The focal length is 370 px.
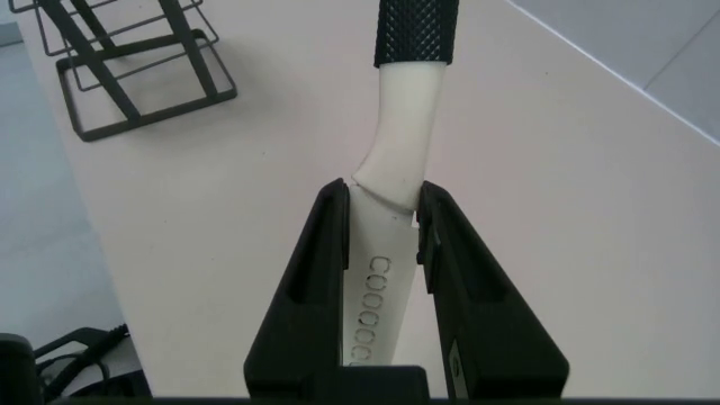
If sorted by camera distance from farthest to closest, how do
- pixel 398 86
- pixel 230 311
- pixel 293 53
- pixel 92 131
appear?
pixel 293 53 > pixel 92 131 > pixel 230 311 > pixel 398 86

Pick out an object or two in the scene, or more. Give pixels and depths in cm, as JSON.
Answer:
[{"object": "knife", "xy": [401, 124], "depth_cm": 10.6}]

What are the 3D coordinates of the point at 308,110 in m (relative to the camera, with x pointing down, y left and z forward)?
(-0.086, 0.047, 0.359)

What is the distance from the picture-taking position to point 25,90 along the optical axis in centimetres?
131.3

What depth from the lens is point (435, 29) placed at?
0.095m

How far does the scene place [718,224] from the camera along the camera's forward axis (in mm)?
305

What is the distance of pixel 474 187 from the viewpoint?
1.045 ft

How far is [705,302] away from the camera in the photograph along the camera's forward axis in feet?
0.895

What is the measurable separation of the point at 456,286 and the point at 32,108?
1666mm

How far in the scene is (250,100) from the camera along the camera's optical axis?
365mm

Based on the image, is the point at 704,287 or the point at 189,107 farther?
the point at 189,107

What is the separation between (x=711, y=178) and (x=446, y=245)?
37.8 centimetres

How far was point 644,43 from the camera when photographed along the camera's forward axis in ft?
1.367

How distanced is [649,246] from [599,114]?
0.141 m

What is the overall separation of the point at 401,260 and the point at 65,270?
1.217 meters

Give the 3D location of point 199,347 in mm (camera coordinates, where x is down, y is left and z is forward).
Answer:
(102, 109, 254)

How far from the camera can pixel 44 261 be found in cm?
102.2

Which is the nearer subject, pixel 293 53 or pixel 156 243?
pixel 156 243
